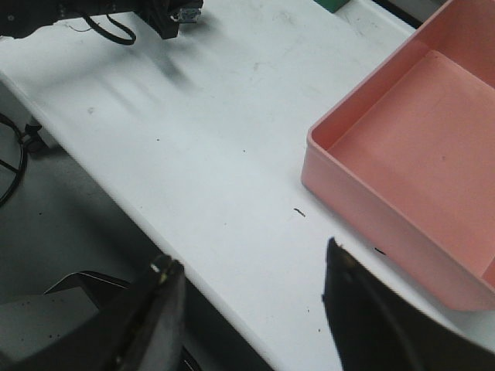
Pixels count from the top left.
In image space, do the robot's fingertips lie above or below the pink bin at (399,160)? below
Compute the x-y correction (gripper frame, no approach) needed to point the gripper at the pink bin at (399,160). right by 0.184 meters; down by 0.076 meters
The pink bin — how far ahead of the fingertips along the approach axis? about 0.352 meters
